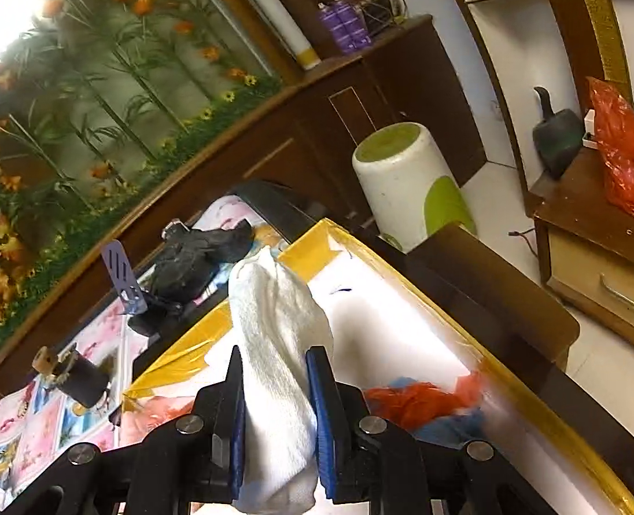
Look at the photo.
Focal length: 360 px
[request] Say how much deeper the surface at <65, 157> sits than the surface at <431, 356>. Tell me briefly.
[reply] Something like 84.0 centimeters.
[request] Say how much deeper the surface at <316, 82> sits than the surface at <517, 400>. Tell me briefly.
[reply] Something like 107.1 centimeters.
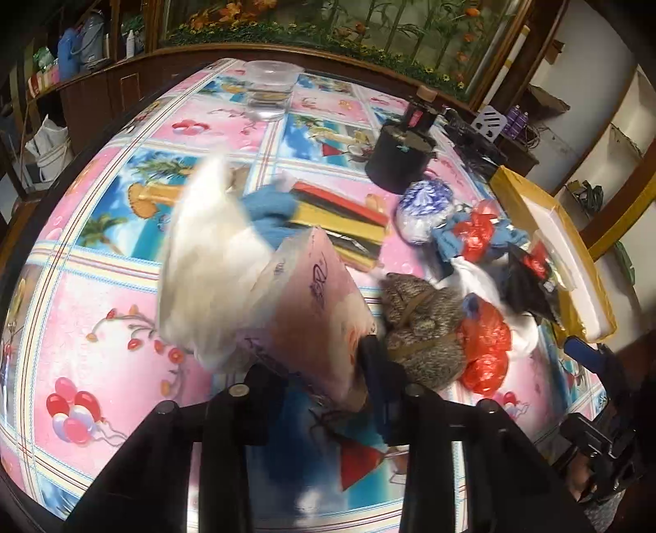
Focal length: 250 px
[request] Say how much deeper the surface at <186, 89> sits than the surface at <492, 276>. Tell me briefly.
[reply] Something like 9.8 centimeters.
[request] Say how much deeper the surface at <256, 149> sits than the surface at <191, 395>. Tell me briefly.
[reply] Something like 12.7 centimeters.
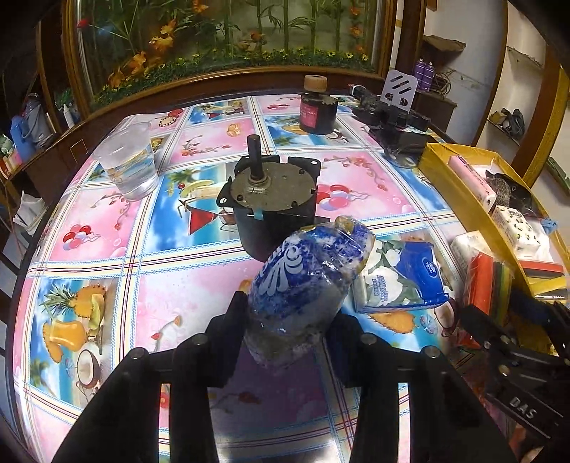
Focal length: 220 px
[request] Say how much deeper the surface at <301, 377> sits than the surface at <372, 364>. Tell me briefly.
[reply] Something like 5.5 centimeters.
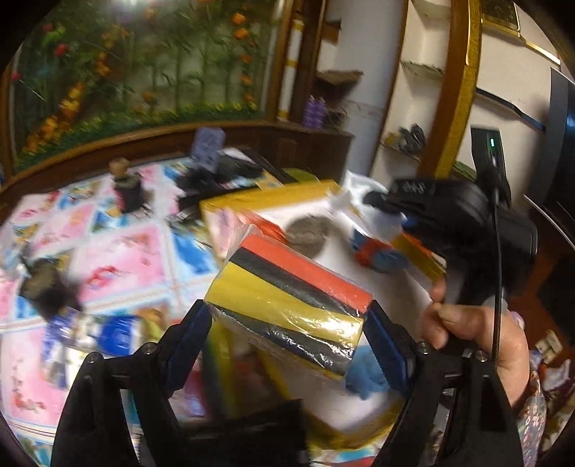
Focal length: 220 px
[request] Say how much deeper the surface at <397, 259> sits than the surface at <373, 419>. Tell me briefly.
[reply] Something like 11.5 centimeters.
